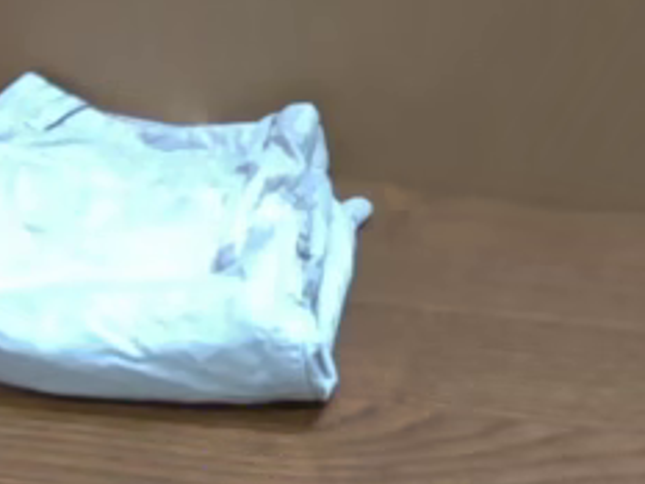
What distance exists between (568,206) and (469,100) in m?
0.100

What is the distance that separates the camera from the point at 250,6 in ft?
1.929

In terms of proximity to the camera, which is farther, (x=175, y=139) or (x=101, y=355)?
(x=175, y=139)

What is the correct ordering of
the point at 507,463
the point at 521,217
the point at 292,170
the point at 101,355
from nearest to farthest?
the point at 507,463 < the point at 101,355 < the point at 292,170 < the point at 521,217

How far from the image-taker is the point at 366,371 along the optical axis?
42.8cm

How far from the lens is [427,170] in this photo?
0.614 metres

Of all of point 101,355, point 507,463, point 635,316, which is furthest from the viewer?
point 635,316

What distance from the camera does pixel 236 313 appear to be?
390 millimetres

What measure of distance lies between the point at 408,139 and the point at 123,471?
1.044 feet

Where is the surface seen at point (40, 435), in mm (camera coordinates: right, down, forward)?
(-114, 81, 389)

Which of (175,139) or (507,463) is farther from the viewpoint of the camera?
(175,139)

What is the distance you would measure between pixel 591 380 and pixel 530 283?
0.099m

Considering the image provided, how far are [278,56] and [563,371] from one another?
289mm

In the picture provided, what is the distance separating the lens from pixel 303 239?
0.455 m

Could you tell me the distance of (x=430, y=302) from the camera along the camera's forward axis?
1.602ft

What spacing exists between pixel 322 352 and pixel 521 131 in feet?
0.879

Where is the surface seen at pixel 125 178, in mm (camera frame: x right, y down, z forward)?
(-112, -36, 559)

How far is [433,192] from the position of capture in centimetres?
62.0

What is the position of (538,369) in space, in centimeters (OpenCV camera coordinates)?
(10.6, 6.2, 43.0)

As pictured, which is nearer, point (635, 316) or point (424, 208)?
point (635, 316)

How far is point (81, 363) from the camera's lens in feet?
1.294

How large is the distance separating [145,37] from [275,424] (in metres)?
0.315

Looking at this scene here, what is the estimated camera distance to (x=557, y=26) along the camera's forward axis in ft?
1.806
